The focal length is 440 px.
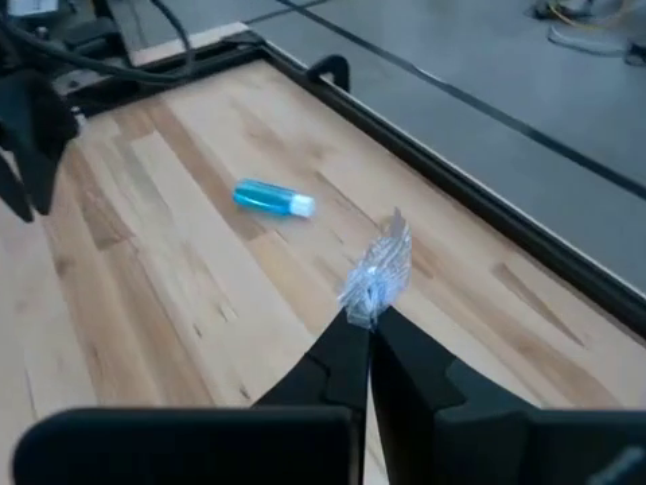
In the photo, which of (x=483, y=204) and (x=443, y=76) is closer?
(x=483, y=204)

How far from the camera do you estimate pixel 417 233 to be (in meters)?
0.462

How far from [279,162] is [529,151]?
5.831ft

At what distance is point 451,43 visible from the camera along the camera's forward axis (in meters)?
2.809

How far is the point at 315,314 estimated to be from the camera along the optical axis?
40.0 centimetres

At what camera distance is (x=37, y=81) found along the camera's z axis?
0.837ft

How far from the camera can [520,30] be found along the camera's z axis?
289.2cm

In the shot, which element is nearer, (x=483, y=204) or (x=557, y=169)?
(x=483, y=204)

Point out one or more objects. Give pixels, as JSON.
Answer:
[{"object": "clear crinkly wrapped brush", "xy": [376, 275]}]

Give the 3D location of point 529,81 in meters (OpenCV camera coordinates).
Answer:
(1.160, -0.903, 2.440)

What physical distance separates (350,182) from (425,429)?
0.472 m

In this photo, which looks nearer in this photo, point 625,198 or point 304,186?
point 304,186

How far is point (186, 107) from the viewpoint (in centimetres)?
66.4

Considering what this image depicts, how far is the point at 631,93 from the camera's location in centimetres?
230.2

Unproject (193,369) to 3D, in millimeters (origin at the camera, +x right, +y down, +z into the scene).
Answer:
(-109, 107, 367)

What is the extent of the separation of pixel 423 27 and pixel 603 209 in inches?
75.84

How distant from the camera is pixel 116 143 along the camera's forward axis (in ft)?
1.990

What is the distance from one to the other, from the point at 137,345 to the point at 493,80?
2580 millimetres
